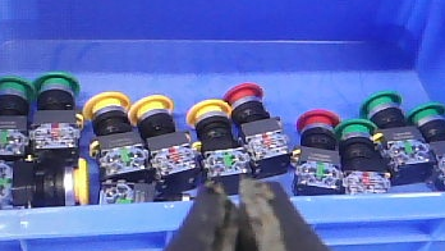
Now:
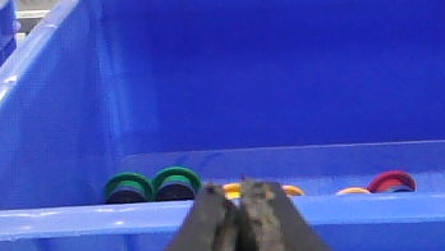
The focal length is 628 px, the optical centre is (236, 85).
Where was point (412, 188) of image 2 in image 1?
[260, 98]
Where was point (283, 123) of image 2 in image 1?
[157, 21]
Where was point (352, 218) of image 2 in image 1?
hidden
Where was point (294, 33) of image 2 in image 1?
out of view
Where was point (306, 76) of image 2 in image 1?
out of view
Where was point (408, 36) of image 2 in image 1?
out of view
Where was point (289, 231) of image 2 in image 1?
on the gripper
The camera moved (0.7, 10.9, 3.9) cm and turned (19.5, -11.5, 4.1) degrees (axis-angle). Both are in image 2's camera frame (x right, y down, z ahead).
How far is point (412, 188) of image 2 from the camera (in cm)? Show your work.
In image 1: (260, 98)
Lens distortion: small
Without the rotation = (260, 98) rotated by (-19.5, 11.5, -4.1) degrees = (406, 320)
Disparity in y = 320 - 188 = 132 px
Pixels from centre = 320 - 85 = 235 px
Depth = (focal length * move down - pixels from centre * move ahead) / disparity = (628 * 10.9 - 235 * 3.9) / 132 = (6845.2 - 916.5) / 132 = 5928.7 / 132 = 44.9 cm
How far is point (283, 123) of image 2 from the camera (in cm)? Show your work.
In image 1: (157, 21)
Lens distortion: small
Without the rotation = (157, 21) rotated by (-19.5, 11.5, -4.1) degrees = (288, 240)
Disparity in y = 240 - 123 = 117 px
Pixels from centre = 240 - 85 = 155 px
Depth = (focal length * move down - pixels from centre * move ahead) / disparity = (628 * 10.9 - 155 * 3.9) / 117 = (6845.2 - 604.5) / 117 = 6240.7 / 117 = 53.3 cm
